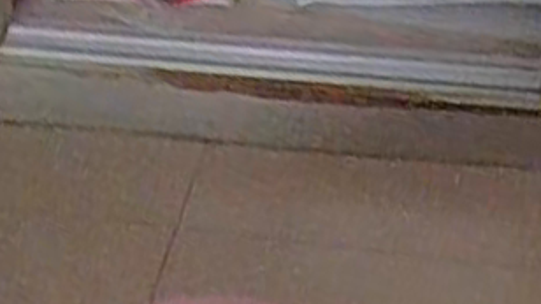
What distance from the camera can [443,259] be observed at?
1426mm

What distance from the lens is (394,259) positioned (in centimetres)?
145.7

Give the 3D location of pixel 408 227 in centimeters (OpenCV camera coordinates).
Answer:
(17.7, 9.7, 143.5)

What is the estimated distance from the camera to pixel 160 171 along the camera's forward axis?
151.6 centimetres

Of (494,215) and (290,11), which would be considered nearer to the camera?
(494,215)

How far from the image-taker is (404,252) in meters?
1.447

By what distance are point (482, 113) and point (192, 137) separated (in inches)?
15.12

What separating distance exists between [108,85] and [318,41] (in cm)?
28.9

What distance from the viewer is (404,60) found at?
1.442m

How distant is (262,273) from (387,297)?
17.1 centimetres

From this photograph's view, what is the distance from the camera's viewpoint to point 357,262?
1.466 meters

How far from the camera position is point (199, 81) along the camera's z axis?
147.4 centimetres

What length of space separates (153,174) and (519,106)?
49.7 centimetres

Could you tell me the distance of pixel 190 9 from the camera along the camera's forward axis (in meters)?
1.585

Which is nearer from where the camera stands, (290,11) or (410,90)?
(410,90)

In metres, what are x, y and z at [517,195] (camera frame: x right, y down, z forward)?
(0.309, 0.055, 1.395)

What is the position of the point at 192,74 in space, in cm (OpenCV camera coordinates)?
(-10.4, -10.2, 147.4)

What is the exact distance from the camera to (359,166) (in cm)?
145.2

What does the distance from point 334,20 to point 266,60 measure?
0.372 feet

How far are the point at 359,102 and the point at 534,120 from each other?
220 millimetres
